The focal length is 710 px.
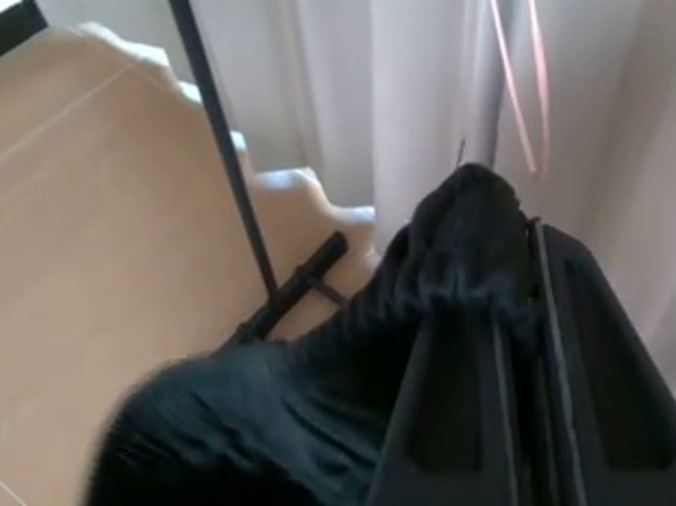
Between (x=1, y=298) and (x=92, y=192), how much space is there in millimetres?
295

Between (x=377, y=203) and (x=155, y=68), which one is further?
(x=155, y=68)

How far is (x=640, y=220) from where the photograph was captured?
90.0 centimetres

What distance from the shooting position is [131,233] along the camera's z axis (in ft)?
5.265

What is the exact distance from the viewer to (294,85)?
1.276 m

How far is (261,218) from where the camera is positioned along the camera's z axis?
5.241 feet

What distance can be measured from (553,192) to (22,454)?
3.390 feet

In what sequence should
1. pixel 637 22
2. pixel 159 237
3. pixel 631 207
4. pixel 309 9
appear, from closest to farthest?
pixel 637 22 < pixel 631 207 < pixel 309 9 < pixel 159 237

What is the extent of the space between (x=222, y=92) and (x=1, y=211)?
0.574 metres

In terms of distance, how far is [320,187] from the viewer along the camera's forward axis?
5.272 feet

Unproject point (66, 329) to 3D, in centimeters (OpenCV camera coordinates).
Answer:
(-52.2, 15.1, 148.5)

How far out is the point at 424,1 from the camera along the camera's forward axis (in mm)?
914

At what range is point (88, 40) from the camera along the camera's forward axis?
76.76 inches

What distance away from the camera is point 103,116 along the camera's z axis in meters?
1.799

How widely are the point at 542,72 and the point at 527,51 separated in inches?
1.26

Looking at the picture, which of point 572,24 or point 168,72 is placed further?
point 168,72

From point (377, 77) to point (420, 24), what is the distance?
12.7 cm

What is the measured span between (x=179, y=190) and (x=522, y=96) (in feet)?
3.217

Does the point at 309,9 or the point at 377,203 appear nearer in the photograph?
the point at 309,9

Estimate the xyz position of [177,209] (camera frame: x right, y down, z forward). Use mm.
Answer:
(-342, -93, 1631)

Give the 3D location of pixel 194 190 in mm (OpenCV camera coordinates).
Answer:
(-311, -139, 1660)

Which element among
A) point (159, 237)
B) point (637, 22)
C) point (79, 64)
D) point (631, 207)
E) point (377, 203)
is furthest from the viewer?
point (79, 64)

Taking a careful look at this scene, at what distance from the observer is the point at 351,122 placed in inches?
49.89
